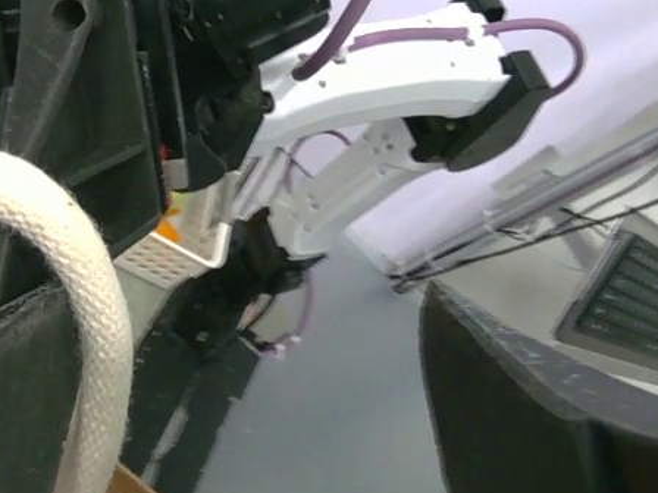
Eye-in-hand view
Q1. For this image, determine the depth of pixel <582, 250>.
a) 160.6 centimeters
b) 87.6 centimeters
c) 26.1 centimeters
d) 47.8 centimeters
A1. b

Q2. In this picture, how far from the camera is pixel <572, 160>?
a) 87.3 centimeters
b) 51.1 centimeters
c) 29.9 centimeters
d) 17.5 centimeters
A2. a

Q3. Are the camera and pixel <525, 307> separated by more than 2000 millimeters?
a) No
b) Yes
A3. a

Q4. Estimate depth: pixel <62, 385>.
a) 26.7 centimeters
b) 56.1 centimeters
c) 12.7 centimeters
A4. c

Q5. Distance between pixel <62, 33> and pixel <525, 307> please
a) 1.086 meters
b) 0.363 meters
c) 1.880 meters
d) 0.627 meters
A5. a

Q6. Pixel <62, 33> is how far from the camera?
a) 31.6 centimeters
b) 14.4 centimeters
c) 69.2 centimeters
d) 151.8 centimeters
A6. b

